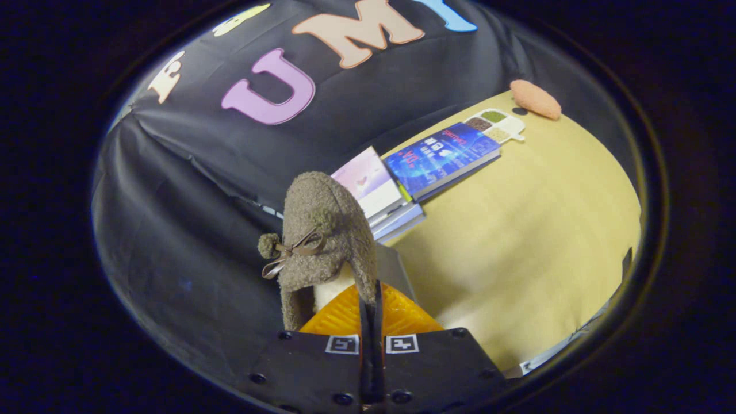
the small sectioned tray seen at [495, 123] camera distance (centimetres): 41.3
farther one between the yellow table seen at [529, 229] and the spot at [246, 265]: spot at [246, 265]
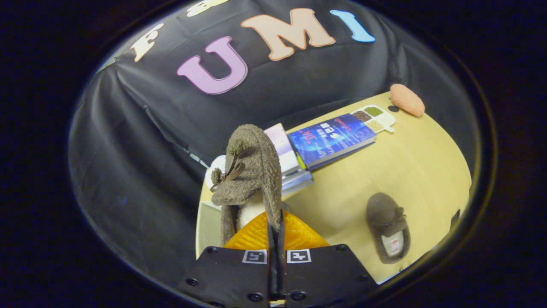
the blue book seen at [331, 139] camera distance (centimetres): 41.5
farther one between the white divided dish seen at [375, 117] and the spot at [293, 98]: spot at [293, 98]
